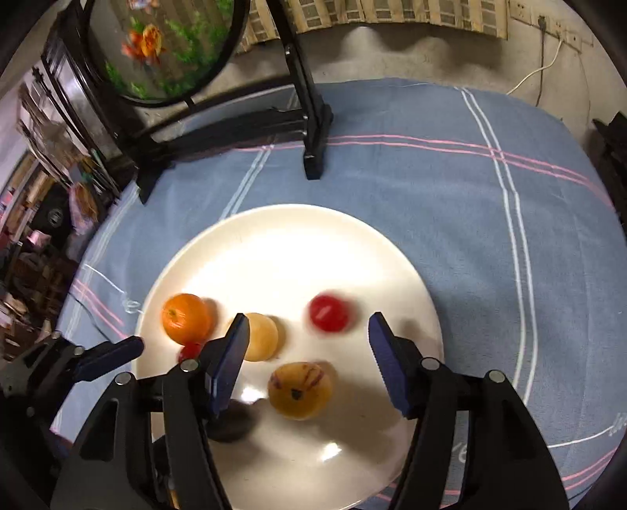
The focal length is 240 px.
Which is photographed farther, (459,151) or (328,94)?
(328,94)

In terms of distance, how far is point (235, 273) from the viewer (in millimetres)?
216

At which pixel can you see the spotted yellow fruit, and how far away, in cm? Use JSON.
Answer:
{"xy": [300, 390], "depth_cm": 12.8}

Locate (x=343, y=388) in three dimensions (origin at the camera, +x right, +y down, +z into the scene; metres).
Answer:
(0.023, 0.091, 0.147)

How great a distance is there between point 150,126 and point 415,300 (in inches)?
17.99

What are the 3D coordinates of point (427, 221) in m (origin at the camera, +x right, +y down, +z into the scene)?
(0.102, -0.030, 0.191)

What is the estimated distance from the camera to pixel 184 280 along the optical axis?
0.214 m

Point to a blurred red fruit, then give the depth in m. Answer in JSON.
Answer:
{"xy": [328, 313], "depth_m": 0.156}

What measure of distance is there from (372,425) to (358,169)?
0.791 ft

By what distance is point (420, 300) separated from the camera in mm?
140

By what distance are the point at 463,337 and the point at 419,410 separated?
0.355ft

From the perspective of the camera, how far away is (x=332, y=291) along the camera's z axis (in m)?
0.182

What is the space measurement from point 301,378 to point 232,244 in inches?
5.48

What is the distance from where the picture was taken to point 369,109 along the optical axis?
29.9 centimetres

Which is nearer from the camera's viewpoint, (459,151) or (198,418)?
(198,418)

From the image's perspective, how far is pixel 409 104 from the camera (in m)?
0.278

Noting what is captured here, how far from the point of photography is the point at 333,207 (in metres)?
0.238

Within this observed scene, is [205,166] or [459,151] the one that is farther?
[205,166]

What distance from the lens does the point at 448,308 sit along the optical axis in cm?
15.3
